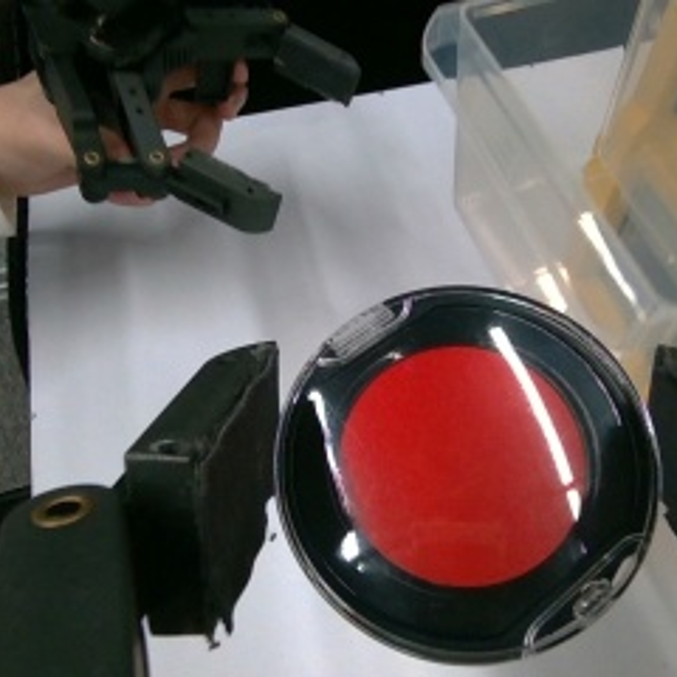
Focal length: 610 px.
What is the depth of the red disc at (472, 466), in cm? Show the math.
Actual size ≈ 3.2 cm
Opposite edges: (342, 466), (585, 466)
Apparent size = 585 - 342 = 243 px
Distance = focal length * actual size / apparent size = 610 * 3.2 / 243 = 8.0 cm
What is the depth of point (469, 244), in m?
0.385
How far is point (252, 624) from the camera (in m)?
0.270
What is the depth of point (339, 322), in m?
0.353
